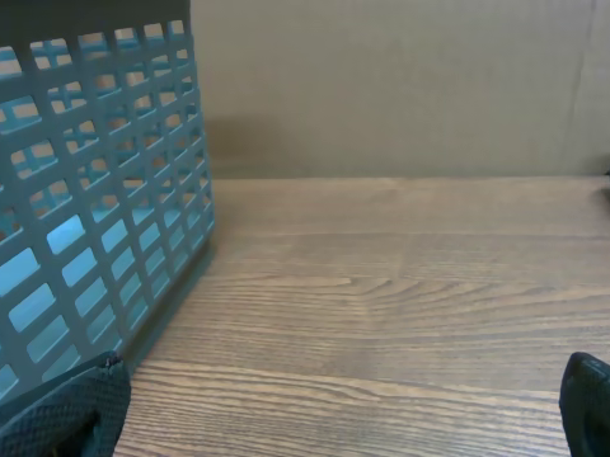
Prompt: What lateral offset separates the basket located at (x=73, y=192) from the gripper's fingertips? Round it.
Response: 6 in left or so.

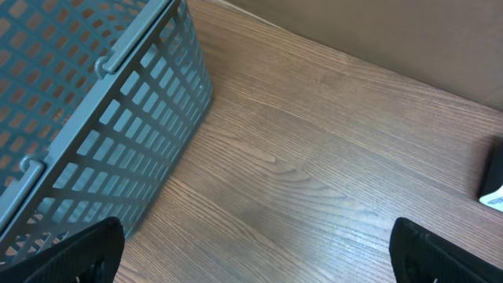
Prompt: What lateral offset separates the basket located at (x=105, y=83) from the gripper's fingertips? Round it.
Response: 5 in left or so.

